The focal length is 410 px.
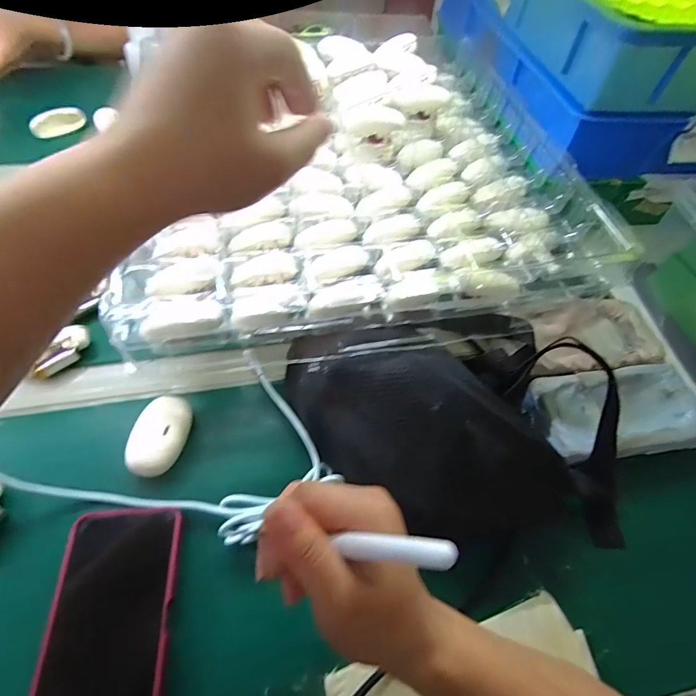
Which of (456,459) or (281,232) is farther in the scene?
(281,232)

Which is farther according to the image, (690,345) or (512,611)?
(690,345)

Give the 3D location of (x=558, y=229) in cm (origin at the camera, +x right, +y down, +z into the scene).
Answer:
(22.3, -12.6, 43.0)

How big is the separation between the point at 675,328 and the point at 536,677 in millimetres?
400

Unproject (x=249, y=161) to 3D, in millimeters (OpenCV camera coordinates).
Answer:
(-46, -87, 189)

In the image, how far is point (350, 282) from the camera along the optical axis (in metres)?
0.37

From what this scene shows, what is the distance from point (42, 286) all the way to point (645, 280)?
576 millimetres

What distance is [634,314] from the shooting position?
1.434ft

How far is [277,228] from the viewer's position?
1.335 ft

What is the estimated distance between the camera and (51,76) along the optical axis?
0.67 m

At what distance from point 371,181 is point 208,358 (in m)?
0.27

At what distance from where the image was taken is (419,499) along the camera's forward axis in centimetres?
30.9

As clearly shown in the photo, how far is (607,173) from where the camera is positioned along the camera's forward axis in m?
0.50

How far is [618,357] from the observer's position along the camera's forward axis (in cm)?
40.9

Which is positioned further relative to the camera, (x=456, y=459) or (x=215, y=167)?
(x=456, y=459)

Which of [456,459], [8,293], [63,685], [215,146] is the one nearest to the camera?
[8,293]

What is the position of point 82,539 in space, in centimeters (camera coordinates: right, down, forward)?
(-24.8, 17.9, 37.9)

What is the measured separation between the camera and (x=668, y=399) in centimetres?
39.7

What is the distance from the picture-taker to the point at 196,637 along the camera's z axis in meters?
0.30

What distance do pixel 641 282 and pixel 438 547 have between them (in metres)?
0.47

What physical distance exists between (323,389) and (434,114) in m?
0.37

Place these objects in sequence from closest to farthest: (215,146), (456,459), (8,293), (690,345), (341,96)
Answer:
(8,293) → (215,146) → (456,459) → (690,345) → (341,96)

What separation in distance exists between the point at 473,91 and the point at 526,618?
23.87 inches
